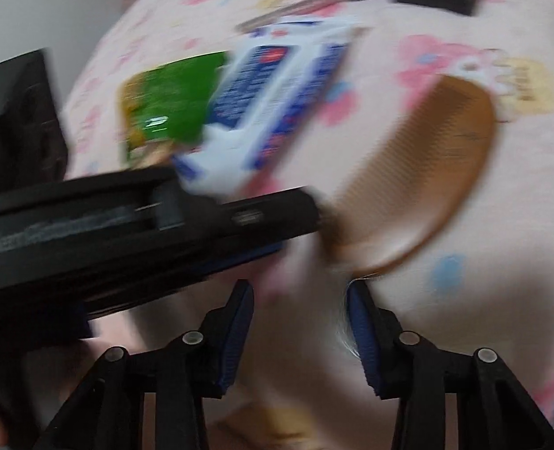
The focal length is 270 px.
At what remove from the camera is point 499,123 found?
9.4 cm

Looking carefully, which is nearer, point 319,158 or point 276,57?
point 319,158

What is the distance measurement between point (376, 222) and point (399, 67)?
0.325 ft

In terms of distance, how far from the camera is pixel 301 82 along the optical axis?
0.495 ft

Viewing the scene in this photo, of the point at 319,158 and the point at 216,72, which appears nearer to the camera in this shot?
the point at 319,158

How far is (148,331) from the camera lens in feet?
0.593

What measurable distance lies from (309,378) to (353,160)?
11.7 centimetres

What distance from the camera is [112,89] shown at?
1.054 ft

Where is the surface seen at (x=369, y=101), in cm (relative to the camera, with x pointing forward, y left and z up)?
(13.7, -5.2, 7.0)

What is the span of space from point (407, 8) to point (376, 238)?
17.8cm

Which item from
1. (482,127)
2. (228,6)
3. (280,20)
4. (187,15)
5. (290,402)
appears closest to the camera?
(482,127)

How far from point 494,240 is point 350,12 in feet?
0.651

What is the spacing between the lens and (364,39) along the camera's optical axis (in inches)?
5.89

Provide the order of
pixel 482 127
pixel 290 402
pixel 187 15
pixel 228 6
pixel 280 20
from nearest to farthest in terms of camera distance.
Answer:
pixel 482 127 < pixel 290 402 < pixel 280 20 < pixel 228 6 < pixel 187 15

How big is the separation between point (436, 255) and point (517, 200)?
48mm

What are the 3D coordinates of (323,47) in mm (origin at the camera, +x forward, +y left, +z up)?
(150, -29, 117)

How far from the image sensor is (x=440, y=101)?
0.363 ft

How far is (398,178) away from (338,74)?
0.284ft

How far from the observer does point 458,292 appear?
9.4 cm

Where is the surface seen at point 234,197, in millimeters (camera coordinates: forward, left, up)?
(156, 25, 16)

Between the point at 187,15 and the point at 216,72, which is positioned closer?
the point at 216,72

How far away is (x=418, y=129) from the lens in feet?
0.373

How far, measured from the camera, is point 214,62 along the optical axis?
193 millimetres
